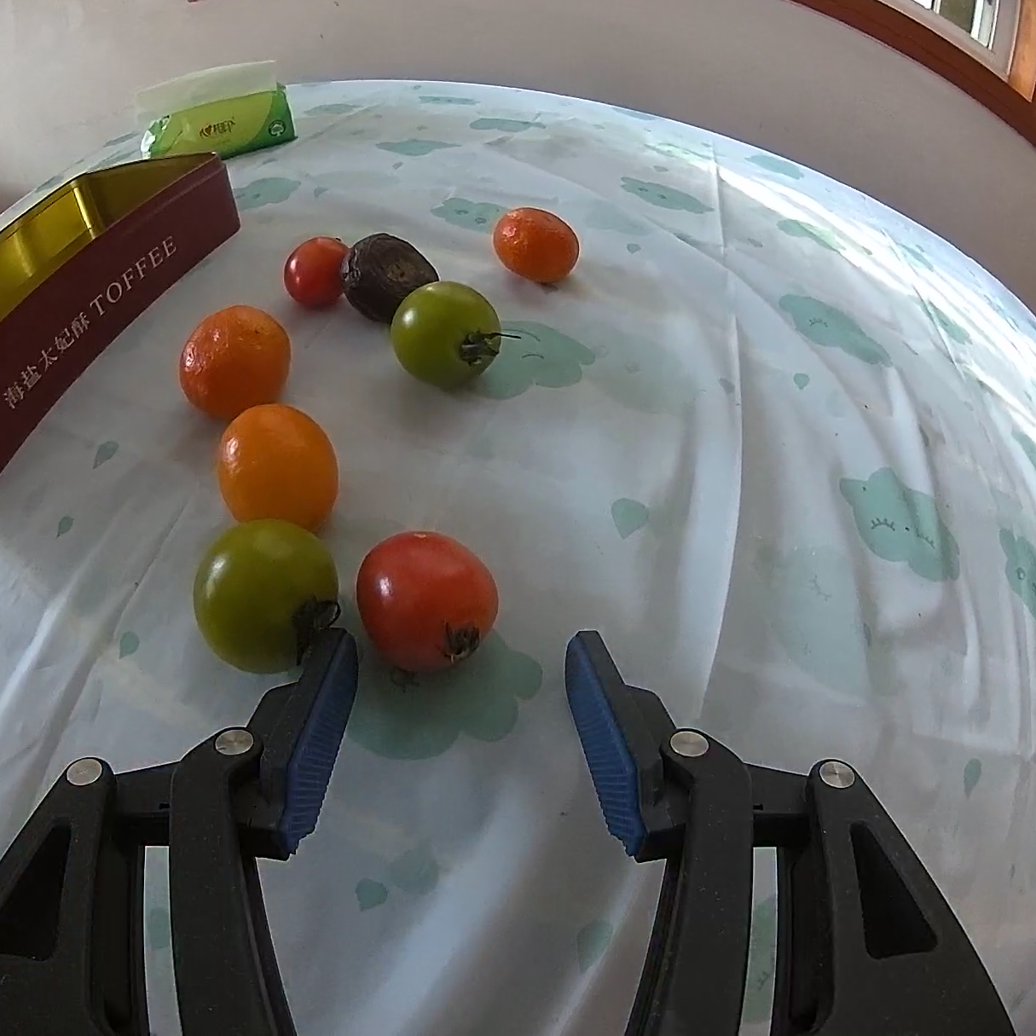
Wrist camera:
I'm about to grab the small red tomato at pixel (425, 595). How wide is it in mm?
31 mm

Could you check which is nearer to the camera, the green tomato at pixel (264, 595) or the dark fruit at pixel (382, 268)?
the green tomato

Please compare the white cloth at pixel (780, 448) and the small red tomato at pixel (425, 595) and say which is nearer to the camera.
the small red tomato

